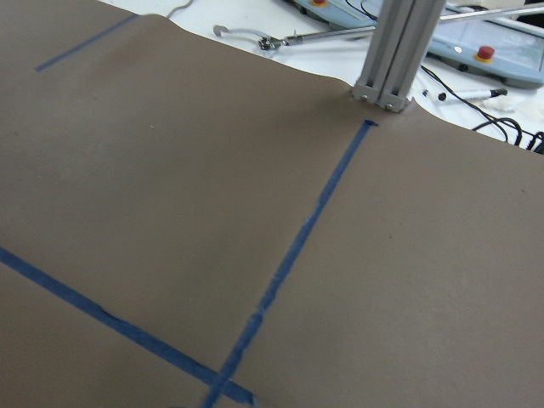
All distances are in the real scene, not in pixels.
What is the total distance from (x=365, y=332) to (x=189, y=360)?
0.136 meters

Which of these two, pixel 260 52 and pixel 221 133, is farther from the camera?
pixel 260 52

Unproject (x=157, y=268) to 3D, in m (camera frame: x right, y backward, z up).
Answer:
(-0.097, -0.329, -0.055)

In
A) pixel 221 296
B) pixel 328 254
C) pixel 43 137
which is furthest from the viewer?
pixel 43 137

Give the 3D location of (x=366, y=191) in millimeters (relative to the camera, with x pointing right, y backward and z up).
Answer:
(97, -408, 11)

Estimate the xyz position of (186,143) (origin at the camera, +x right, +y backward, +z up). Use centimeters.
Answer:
(-9.5, -43.2, 6.5)

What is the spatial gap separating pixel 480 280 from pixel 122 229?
0.322 metres

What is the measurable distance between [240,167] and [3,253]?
22.4 centimetres

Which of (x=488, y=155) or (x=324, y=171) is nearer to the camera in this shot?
(x=324, y=171)

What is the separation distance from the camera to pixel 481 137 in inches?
19.02

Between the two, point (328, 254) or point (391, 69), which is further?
point (391, 69)

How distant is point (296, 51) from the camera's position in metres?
0.763

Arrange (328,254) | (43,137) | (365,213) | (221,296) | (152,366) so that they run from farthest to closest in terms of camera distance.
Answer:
(43,137), (365,213), (328,254), (221,296), (152,366)

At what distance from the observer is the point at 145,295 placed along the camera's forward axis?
1.027ft

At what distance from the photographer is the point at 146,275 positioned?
324 mm

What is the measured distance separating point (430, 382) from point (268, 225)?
182mm

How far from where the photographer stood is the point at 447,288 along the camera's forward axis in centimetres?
34.1

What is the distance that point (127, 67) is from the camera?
517 mm

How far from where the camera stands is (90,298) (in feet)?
1.007

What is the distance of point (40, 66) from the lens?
0.502 m

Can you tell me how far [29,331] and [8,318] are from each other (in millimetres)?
21

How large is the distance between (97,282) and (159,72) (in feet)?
1.010

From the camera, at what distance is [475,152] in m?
0.464
